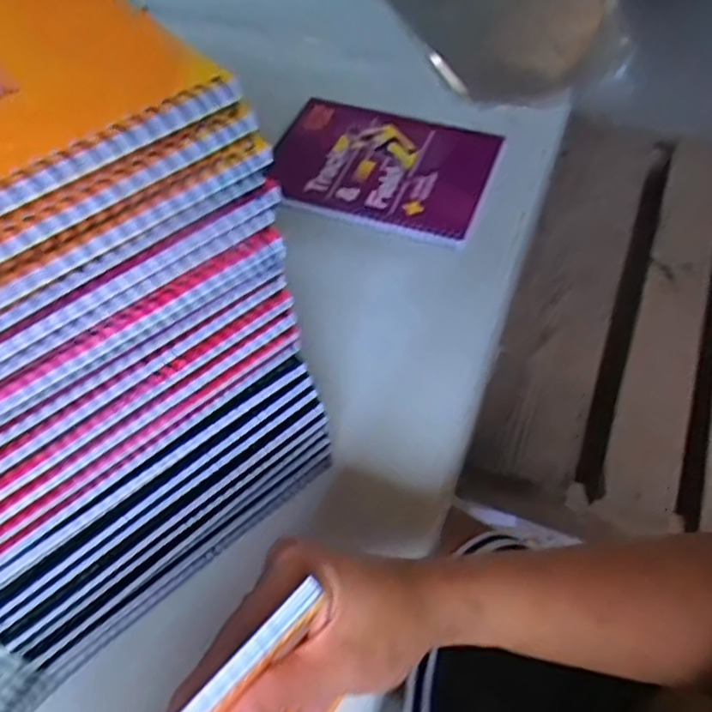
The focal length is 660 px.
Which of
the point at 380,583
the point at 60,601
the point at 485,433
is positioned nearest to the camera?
the point at 380,583

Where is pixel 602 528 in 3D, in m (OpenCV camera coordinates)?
(0.414, 0.290, 1.114)

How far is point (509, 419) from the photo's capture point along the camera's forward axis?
47.28 inches

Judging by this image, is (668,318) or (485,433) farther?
(668,318)

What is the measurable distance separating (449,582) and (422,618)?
0.91 inches

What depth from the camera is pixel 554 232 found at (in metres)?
1.405

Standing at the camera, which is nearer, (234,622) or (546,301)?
(234,622)

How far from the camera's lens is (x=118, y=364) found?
0.267 metres

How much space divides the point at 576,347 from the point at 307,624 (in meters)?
1.139

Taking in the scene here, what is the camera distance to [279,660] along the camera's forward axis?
0.874ft

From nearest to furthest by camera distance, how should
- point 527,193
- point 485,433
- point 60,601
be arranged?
point 60,601
point 527,193
point 485,433

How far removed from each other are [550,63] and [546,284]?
59.6 cm

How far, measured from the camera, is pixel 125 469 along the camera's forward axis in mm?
301

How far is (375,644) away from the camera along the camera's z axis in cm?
26.7

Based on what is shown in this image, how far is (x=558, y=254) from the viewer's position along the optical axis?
1.396m

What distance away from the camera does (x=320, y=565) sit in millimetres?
268

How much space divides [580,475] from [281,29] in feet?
2.816

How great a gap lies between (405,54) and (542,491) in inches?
29.86

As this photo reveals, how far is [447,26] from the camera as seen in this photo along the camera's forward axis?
2.981 ft

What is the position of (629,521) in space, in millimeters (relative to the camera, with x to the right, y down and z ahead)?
(447, 270, 1087)

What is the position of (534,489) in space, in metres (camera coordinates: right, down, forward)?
(0.308, 0.231, 1.151)

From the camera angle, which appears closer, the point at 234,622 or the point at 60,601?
the point at 234,622

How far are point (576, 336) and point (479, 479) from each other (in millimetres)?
370
